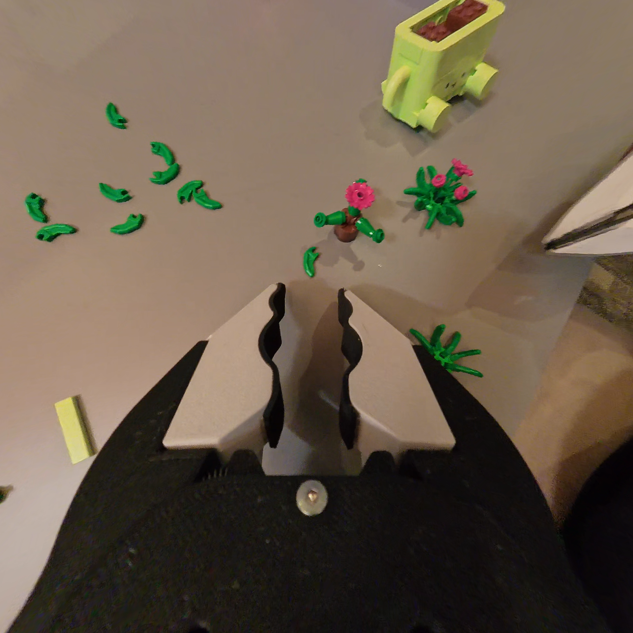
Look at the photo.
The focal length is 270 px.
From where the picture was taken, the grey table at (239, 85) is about 19 centimetres away.
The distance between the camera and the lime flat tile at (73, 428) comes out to 13 centimetres.
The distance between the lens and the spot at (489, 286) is 17 centimetres.
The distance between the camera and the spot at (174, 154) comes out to 17 centimetres.
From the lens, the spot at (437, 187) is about 17 centimetres away.
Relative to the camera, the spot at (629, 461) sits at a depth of 16 centimetres.
